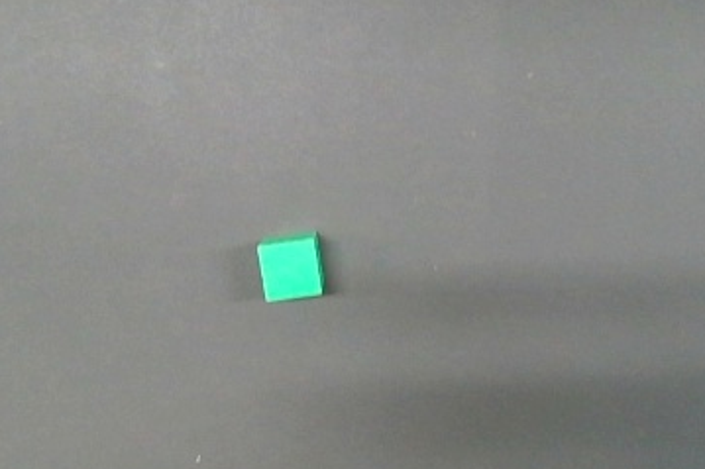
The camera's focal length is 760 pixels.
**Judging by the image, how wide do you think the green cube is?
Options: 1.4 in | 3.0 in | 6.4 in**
1.4 in

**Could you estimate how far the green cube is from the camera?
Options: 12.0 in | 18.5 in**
18.5 in

